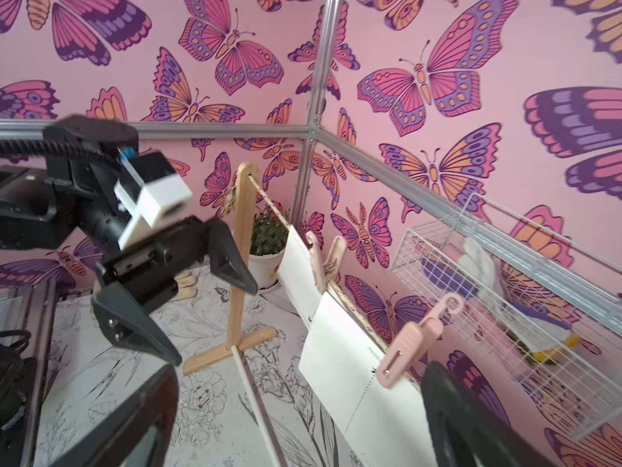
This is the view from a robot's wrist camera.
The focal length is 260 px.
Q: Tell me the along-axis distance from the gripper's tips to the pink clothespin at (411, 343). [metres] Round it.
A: 0.06 metres
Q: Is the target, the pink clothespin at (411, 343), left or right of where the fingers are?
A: right
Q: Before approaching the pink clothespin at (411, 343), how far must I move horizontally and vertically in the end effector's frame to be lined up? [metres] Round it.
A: 0.07 metres to the right, 0.05 metres down
